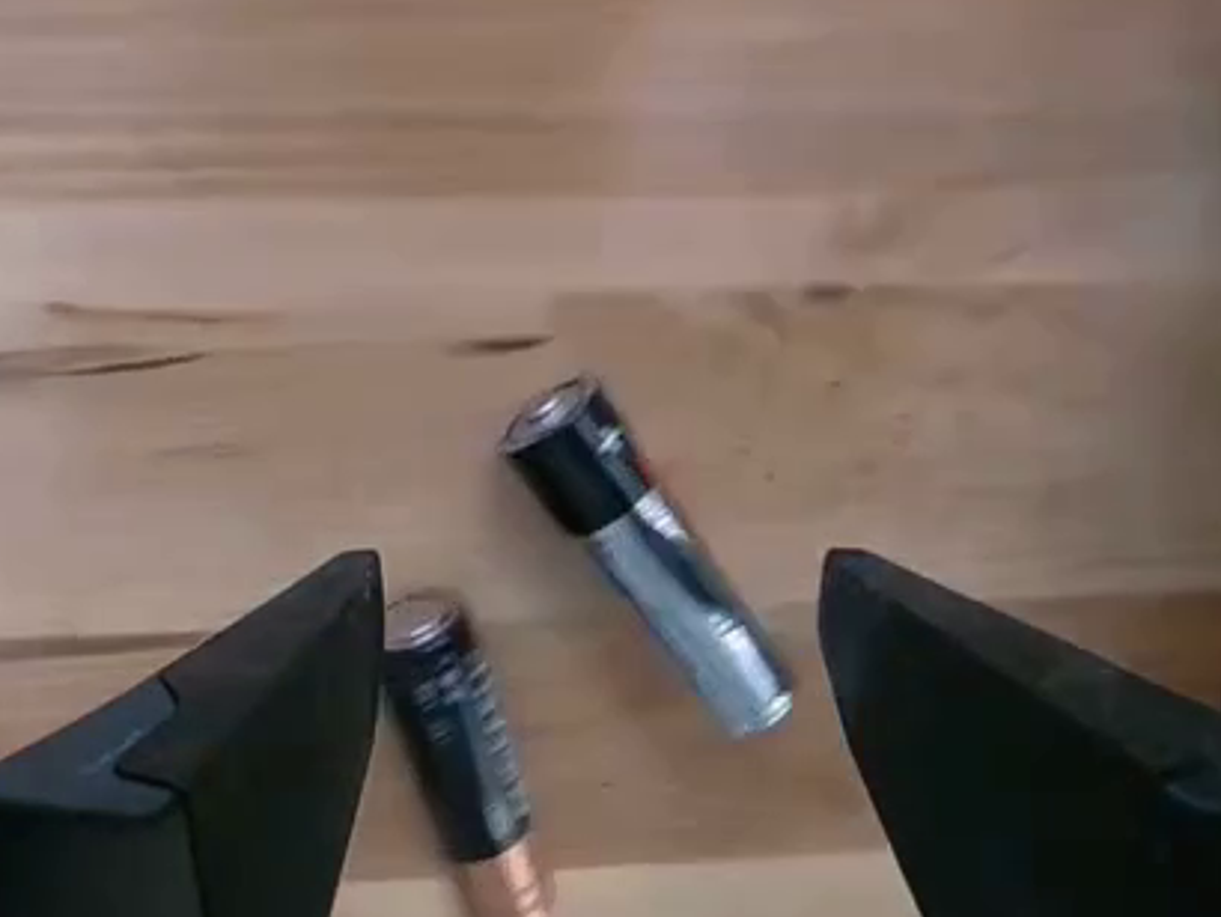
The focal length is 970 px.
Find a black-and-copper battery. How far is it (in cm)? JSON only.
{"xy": [436, 674], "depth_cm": 12.4}
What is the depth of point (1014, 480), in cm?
13.1
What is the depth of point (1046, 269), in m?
0.120
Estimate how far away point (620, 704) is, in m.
0.140
